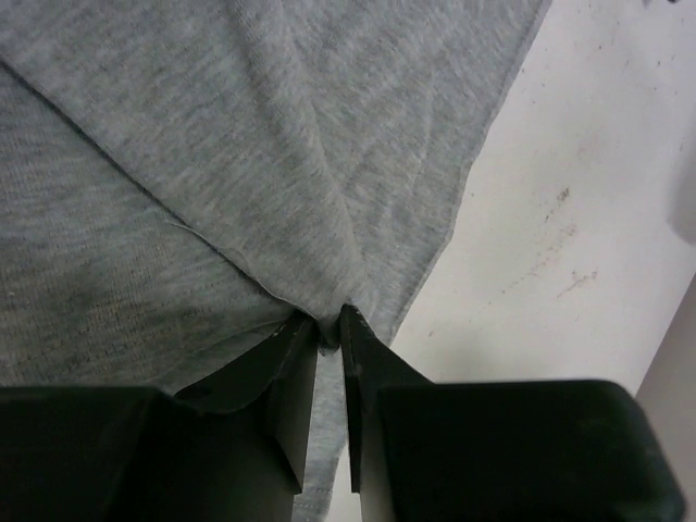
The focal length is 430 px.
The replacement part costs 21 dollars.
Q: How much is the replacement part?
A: 21 dollars
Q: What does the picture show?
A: A black gripper pinches a piece of grey fabric lying over a scuffed white surface.
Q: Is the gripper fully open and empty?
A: No, it's pinching fabric.
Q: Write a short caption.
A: Dark gripper jaws grasp a fold of soft grey cloth.
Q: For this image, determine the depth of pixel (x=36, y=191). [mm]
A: 87 mm
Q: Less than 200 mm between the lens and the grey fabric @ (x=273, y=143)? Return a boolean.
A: True
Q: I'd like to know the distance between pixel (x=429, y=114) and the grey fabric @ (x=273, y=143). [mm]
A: 70 mm
